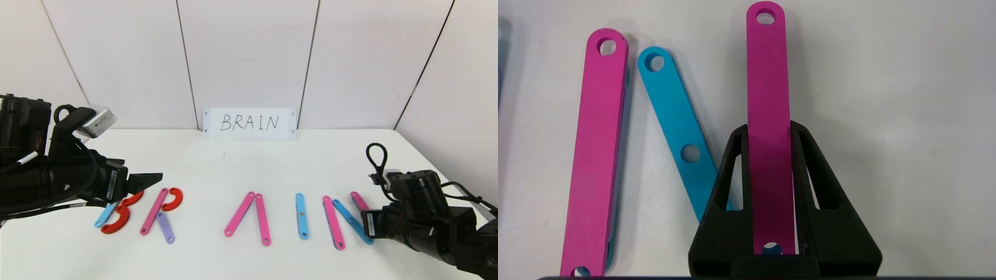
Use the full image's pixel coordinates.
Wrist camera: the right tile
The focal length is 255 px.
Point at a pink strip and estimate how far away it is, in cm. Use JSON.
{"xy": [768, 96], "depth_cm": 12.4}
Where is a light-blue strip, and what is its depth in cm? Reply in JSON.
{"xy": [674, 128], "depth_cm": 13.0}
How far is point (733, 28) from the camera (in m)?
0.140
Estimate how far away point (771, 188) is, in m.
0.121
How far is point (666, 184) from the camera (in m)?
0.134
